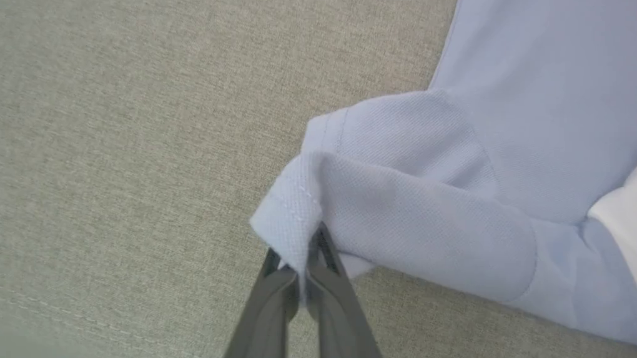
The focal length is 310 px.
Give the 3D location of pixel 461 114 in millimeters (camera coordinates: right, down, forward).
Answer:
(72, -32, 156)

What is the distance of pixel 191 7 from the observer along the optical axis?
0.162m

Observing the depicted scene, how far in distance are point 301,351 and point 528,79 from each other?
18.5 cm

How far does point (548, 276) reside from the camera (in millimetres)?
136

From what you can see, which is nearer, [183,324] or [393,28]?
[183,324]

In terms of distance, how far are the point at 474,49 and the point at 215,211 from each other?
16.5 cm

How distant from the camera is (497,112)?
161 mm

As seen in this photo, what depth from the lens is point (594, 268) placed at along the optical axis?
5.55 inches

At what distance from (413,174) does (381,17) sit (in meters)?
0.095

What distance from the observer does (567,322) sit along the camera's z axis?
0.467 feet

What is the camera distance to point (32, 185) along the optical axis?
13.9 centimetres

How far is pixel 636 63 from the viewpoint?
17.8cm

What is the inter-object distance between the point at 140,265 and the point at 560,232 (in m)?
0.202

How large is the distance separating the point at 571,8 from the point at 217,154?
0.734ft

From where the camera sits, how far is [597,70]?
0.175 meters

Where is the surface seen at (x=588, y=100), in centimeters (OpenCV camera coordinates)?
(15.3, -4.4, 17.1)

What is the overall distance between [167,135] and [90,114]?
4.0 centimetres

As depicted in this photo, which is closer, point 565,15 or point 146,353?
point 146,353

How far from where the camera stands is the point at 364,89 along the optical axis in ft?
0.541

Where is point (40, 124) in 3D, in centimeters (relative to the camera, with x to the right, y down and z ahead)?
(-13.7, -2.7, 14.6)
